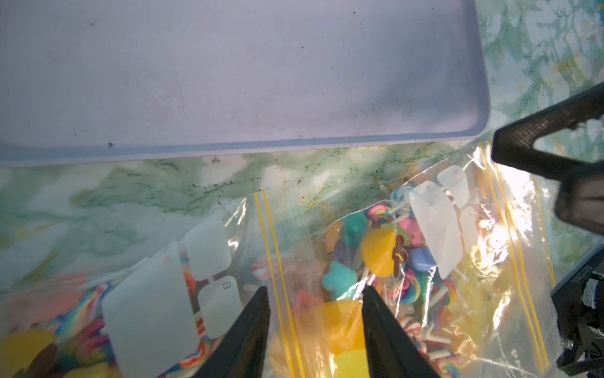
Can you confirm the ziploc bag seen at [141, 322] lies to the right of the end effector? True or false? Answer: False
